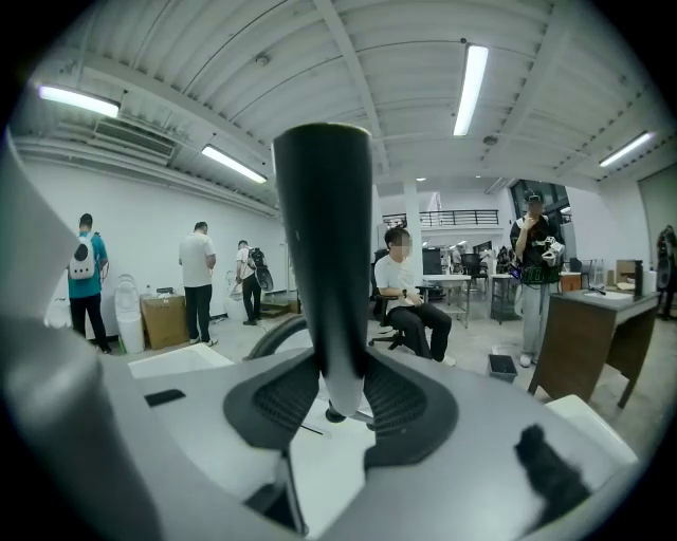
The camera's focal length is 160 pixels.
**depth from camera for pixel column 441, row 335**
4.3 feet

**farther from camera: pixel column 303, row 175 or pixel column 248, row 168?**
pixel column 248, row 168

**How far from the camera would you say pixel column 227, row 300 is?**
9.6 feet

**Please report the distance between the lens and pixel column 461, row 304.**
8.0 feet

